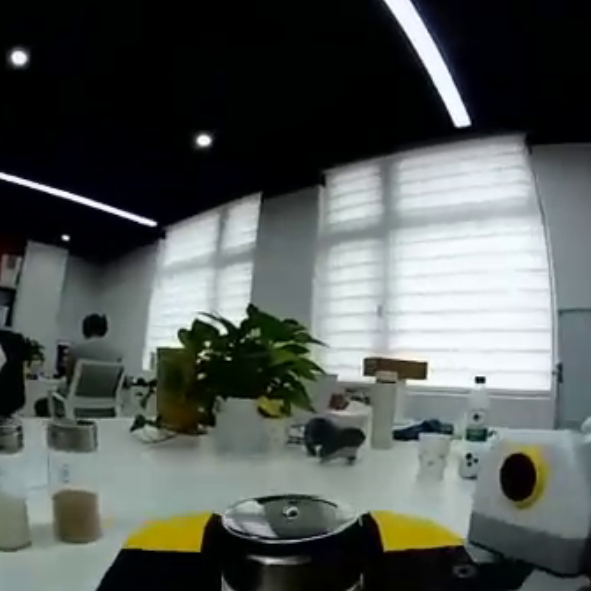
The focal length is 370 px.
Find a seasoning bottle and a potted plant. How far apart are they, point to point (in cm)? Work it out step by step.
Seasoning bottle: pixel (74, 442), depth ≈ 30.2 cm
Potted plant: pixel (254, 368), depth ≈ 87.8 cm
Difference across the image ≈ 12.3 cm
Depth difference = 87.8 − 30.2 = 57.6 cm
Total distance = √(difference across the image² + depth difference²) = √(12.3² + 57.6²) = 58.9 cm
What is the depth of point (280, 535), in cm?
9.5
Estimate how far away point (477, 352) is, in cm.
206.8
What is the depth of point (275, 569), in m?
0.09
